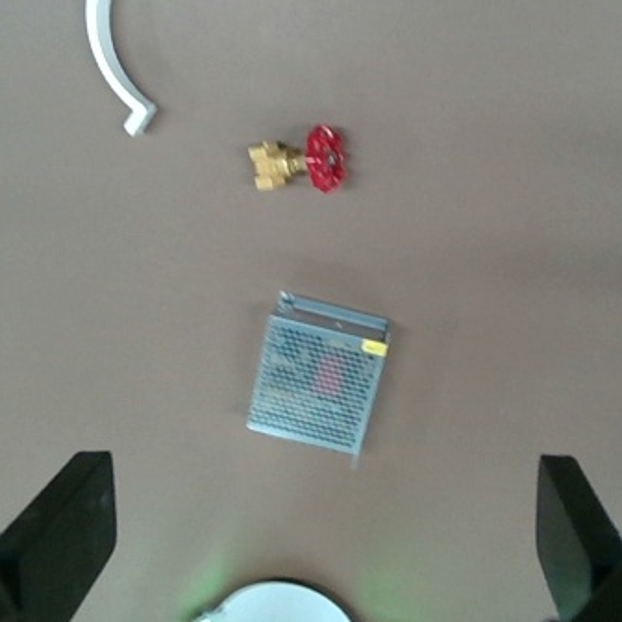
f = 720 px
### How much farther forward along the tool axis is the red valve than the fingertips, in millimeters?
Approx. 391 mm.

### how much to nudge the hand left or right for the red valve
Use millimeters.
Best guess: 25 mm left.

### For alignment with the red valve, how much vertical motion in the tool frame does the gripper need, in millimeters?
Moving 90 mm up aligns it.

